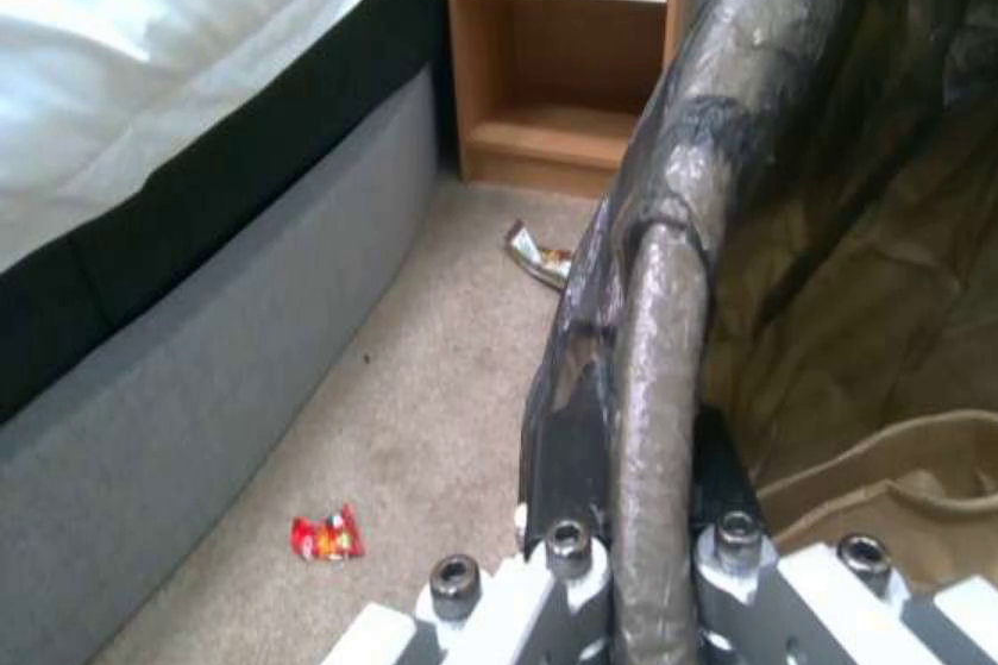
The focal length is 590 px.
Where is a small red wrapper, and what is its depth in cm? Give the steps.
Location: (326, 534)
Endpoints: (290, 547), (358, 529)
Size in pixels = sqrt((358 - 290)^2 + (547 - 529)^2) = 70 px
Real size ≈ 7.3 cm
Depth = focal length * real size / size in pixels = 590 * 7.3 / 70 = 61.5 cm
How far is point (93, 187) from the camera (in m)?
0.435
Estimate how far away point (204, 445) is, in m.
0.607
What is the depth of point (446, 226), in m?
1.040
